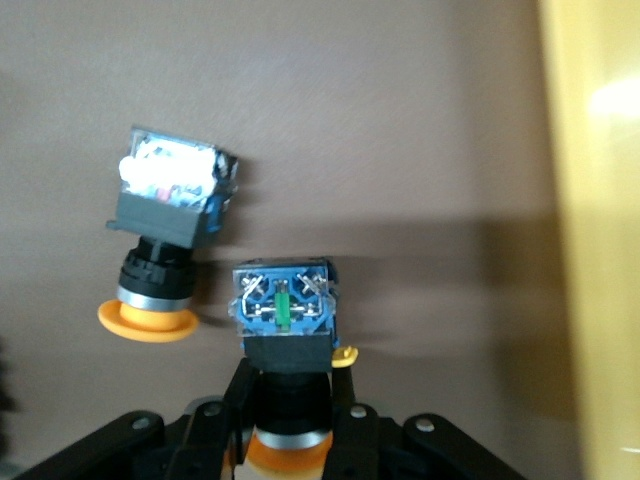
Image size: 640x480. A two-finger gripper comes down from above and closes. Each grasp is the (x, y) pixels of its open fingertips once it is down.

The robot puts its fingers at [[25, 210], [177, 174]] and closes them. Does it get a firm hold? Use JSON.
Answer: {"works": false, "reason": "finger_hits_object"}

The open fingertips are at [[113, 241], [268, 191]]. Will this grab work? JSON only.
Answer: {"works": true}

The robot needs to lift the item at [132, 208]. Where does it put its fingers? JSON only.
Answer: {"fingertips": [[112, 214], [242, 250]]}

